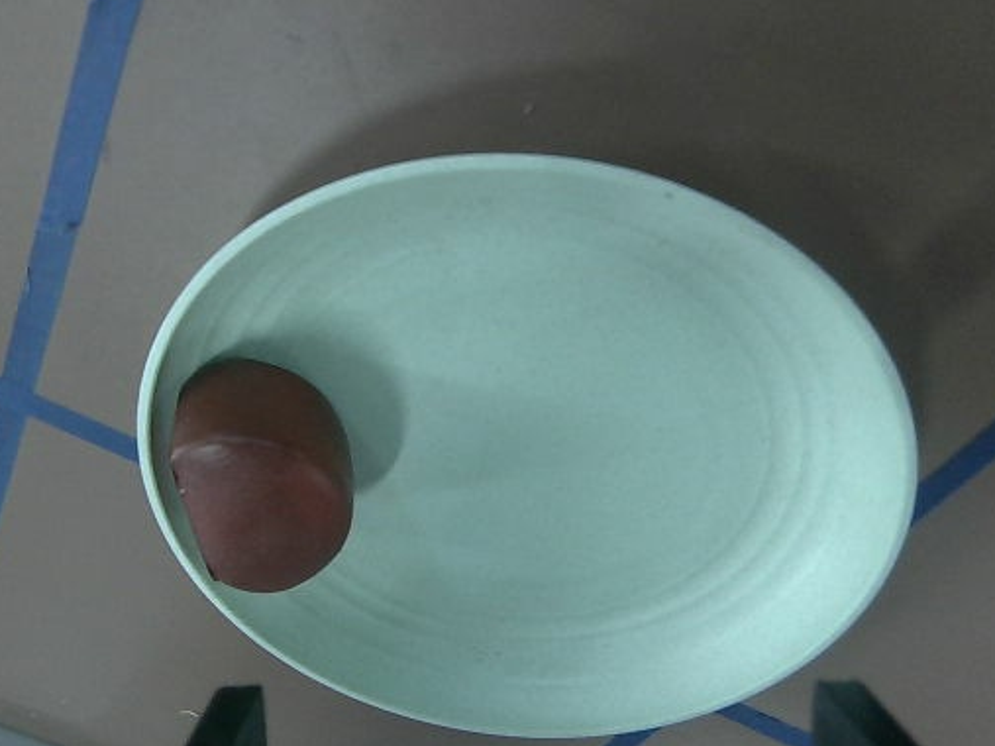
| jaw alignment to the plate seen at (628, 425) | 33 millimeters right, 36 millimeters up |
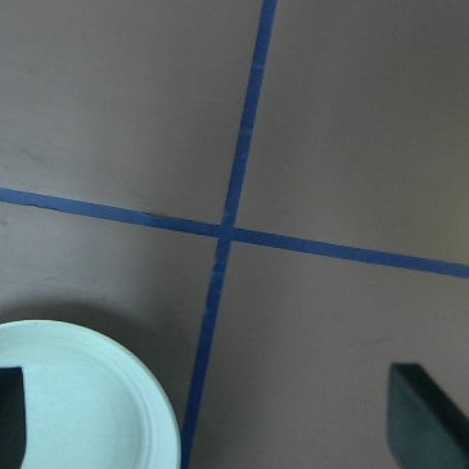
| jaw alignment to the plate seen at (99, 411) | 55 millimeters left, 155 millimeters down |
